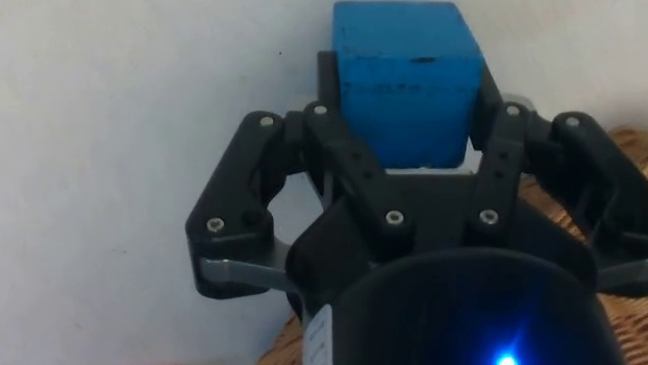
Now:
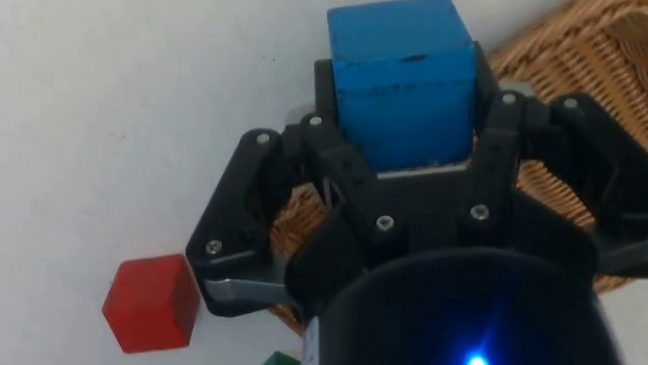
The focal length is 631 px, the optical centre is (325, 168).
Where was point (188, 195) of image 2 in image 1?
[193, 308]
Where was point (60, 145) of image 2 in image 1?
[51, 260]
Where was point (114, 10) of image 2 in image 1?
[128, 125]
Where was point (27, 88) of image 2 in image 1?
[17, 202]
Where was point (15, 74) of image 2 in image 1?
[4, 188]
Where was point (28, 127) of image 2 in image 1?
[15, 242]
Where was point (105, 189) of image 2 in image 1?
[99, 303]
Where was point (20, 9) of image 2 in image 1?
[16, 122]
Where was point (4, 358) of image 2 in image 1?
out of view
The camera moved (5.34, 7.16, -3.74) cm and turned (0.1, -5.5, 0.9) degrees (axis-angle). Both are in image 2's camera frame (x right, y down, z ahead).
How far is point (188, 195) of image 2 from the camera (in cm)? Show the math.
Match in image 1: (193, 308)
Lens distortion: small
With the camera's turn undone = (193, 308) rotated by (-0.1, 5.5, -0.9) degrees = (257, 309)
Parallax in y = 309 - 195 = 114 px
Pixels from centre = 309 - 168 = 141 px
Depth = (focal length × move down - pixels from centre × move ahead) / parallax = (631 × 7.16 - 141 × (-3.74)) / 114 = (4517.96 - (-527.34)) / 114 = 5045.3 / 114 = 44.3 cm
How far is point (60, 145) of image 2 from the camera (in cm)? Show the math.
Match in image 1: (51, 260)
Lens distortion: small
With the camera's turn undone = (51, 260) rotated by (-0.1, 5.5, -0.9) degrees = (122, 262)
Parallax in y = 262 - 145 = 117 px
Pixels from centre = 262 - 168 = 94 px
Depth = (focal length × move down - pixels from centre × move ahead) / parallax = (631 × 7.16 - 94 × (-3.74)) / 117 = (4517.96 - (-351.56)) / 117 = 4869.52 / 117 = 41.6 cm
